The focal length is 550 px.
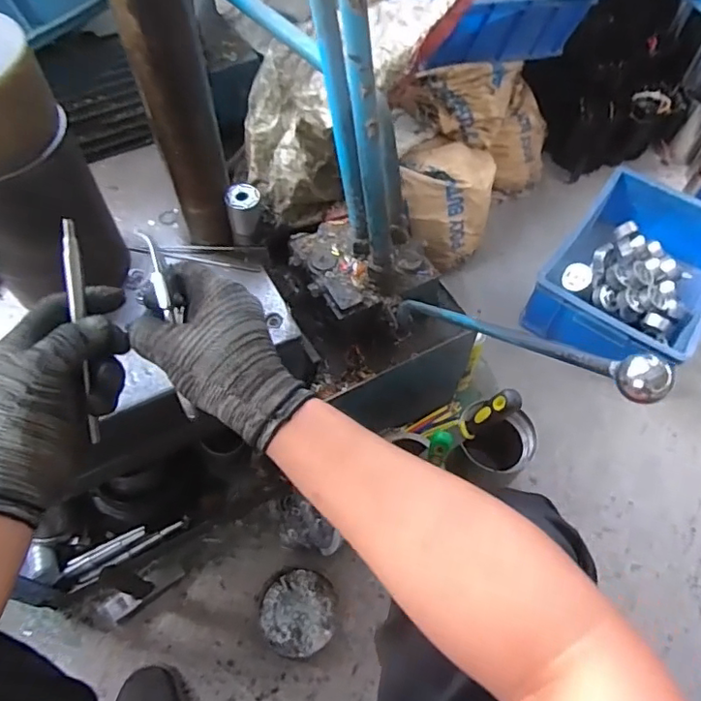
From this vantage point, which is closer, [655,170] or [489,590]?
[489,590]

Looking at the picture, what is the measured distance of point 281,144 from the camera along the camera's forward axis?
77.5 cm

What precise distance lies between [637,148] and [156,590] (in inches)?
56.54

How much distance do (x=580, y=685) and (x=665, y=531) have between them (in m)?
0.760

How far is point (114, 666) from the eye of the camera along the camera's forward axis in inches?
31.80

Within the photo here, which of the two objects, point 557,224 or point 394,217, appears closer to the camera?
point 394,217

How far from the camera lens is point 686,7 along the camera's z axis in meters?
1.269

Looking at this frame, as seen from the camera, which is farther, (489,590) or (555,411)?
(555,411)

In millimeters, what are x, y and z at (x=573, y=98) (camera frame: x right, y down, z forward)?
(530, -599, 1308)

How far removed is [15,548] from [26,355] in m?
0.124

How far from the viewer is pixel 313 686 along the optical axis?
0.793m

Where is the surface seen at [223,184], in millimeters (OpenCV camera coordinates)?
(-139, -181, 602)

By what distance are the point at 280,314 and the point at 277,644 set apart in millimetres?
523

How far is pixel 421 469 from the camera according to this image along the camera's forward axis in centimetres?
35.7

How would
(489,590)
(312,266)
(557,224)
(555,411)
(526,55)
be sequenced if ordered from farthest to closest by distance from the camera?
(557,224) > (526,55) > (555,411) > (312,266) > (489,590)

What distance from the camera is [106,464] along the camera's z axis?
23.81 inches

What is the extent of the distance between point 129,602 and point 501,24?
3.820 feet

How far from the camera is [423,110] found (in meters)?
1.089

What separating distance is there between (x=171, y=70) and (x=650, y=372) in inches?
17.62

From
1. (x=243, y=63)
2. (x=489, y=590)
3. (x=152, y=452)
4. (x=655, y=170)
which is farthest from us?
(x=655, y=170)

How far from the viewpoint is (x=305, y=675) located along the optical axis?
801 millimetres

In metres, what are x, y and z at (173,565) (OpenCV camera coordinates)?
(-0.276, 0.337, 0.862)

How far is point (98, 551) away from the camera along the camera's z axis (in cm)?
82.5
